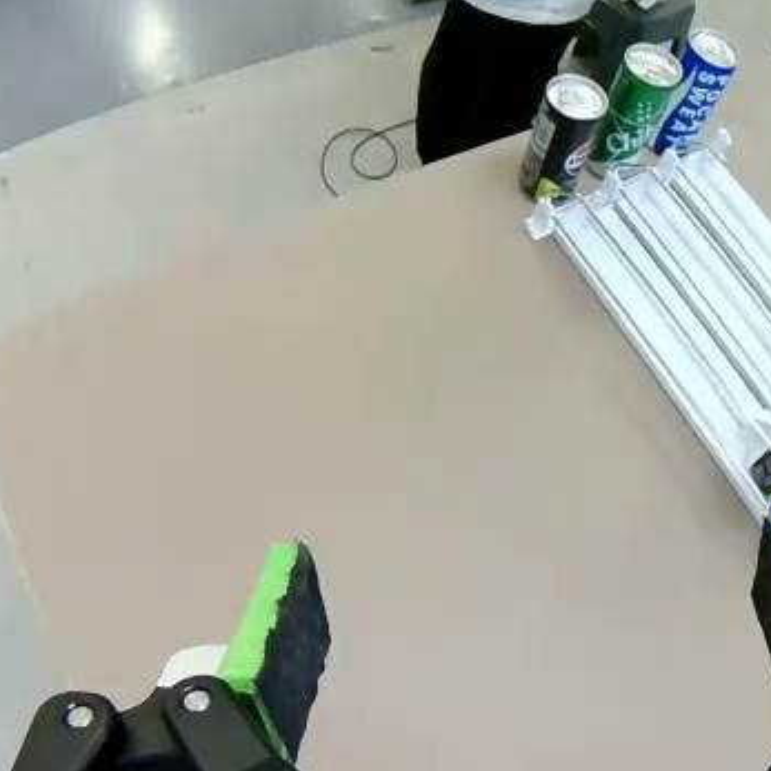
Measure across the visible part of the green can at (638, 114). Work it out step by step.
Real size ≈ 4.8 cm
Opposite edges: (609, 103), (659, 123)
Size in the image = √((659 − 609)² + (123 − 103)²) = 54 px
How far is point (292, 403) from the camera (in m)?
0.583
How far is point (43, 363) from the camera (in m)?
0.557
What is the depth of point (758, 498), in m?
0.606
